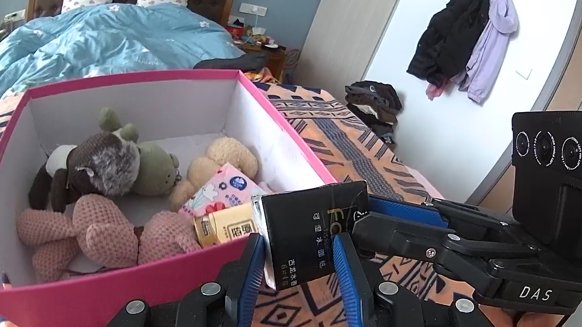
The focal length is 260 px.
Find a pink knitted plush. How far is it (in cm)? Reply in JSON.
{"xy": [91, 231], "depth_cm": 12.3}
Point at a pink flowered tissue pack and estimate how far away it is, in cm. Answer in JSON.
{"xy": [224, 190], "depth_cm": 23.0}
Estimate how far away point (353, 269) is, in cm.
8.8
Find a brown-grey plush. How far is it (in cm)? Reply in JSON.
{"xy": [99, 169], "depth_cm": 15.0}
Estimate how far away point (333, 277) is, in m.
0.259
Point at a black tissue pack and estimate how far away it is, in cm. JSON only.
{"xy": [308, 236], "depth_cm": 11.5}
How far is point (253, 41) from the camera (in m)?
1.849
